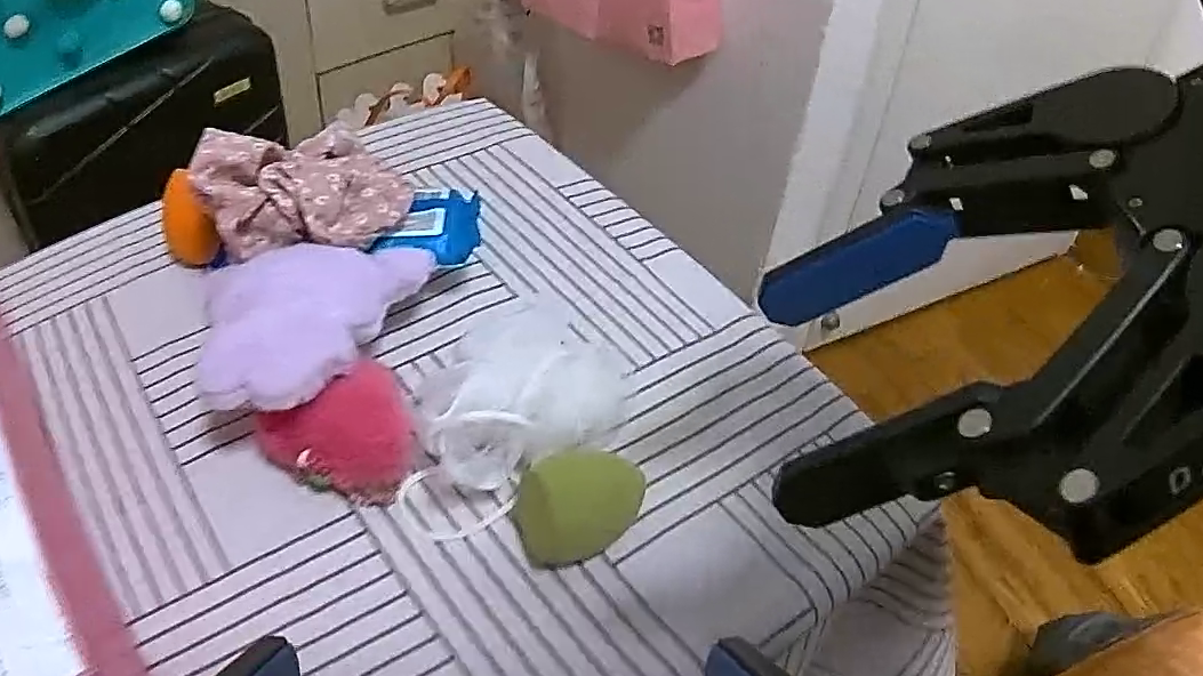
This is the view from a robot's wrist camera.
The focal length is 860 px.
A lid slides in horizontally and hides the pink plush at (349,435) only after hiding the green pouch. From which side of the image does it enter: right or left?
right
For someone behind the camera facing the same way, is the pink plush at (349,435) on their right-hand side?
no
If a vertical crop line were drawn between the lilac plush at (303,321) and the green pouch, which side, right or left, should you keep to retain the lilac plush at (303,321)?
left
